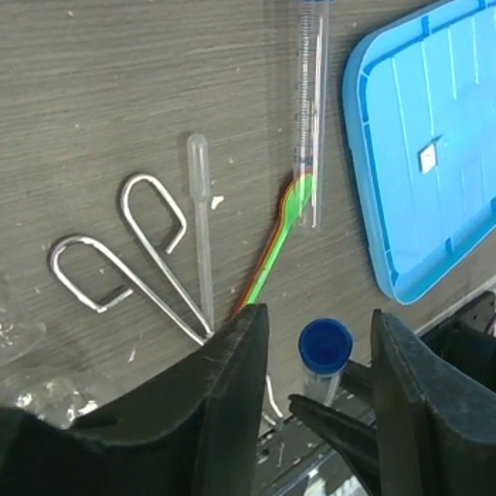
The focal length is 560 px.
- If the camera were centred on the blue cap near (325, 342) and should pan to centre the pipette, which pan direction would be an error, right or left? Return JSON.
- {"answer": "right"}
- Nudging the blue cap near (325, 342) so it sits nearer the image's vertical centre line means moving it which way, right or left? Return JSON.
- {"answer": "left"}
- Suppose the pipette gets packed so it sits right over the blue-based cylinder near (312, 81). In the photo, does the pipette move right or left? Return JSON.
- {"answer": "right"}
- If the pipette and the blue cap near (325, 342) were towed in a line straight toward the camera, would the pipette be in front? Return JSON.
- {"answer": "no"}
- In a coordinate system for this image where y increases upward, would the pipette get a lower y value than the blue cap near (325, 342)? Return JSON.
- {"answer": "no"}
